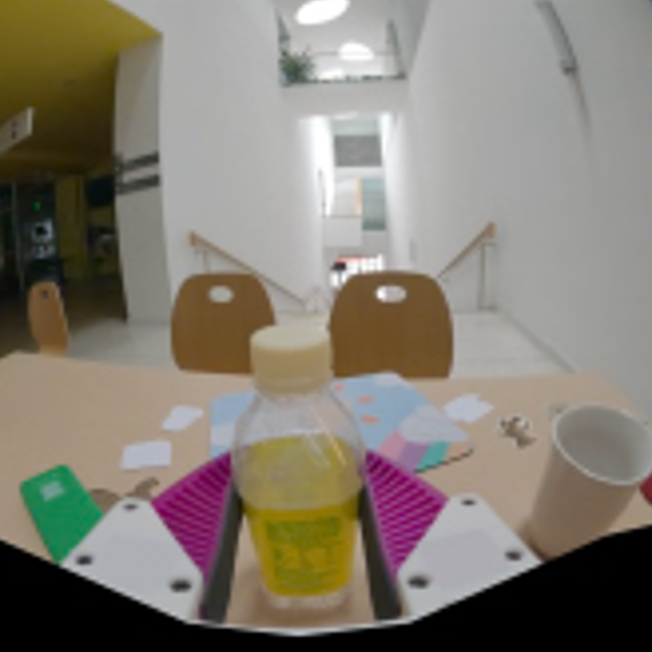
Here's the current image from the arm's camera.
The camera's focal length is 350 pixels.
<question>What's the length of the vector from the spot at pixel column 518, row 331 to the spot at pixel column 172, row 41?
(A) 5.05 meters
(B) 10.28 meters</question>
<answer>A</answer>
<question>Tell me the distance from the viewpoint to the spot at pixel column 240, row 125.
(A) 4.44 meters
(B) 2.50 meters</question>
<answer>A</answer>
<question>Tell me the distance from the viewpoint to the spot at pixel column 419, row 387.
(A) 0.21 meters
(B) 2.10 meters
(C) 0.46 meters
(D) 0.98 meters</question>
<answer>C</answer>
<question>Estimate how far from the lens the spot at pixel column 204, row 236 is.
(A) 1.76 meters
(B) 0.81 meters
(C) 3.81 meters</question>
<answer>C</answer>
